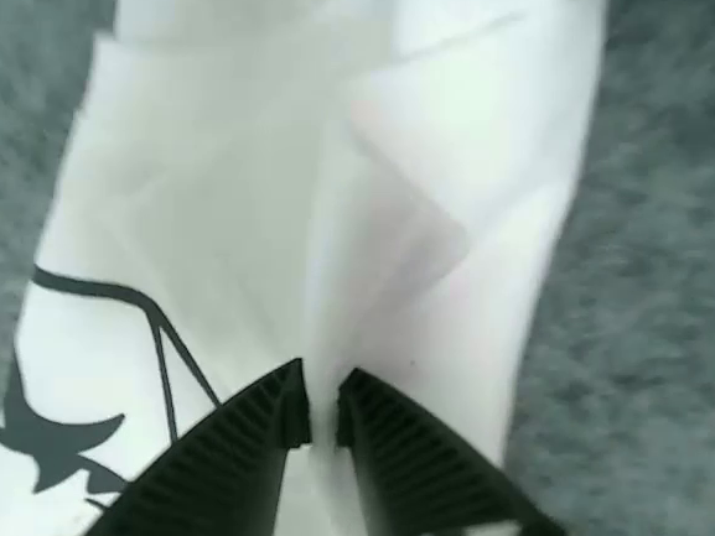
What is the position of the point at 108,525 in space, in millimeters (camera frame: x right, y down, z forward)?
(-37, 38, 82)

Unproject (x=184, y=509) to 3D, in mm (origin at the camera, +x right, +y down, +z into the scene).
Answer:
(-27, 37, 87)

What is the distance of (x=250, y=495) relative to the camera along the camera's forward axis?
0.300ft

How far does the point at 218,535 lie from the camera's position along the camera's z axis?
3.26 inches

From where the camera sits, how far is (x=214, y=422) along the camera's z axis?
0.351 ft

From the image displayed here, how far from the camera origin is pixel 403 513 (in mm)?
88

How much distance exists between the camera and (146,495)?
8.8cm

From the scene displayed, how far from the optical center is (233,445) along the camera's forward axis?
0.336 ft

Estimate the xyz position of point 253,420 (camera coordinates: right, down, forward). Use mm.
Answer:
(-20, 30, 110)

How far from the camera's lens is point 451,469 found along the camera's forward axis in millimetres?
96

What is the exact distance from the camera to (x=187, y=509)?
87mm

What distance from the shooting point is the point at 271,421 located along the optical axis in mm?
110

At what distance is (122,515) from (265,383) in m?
0.04
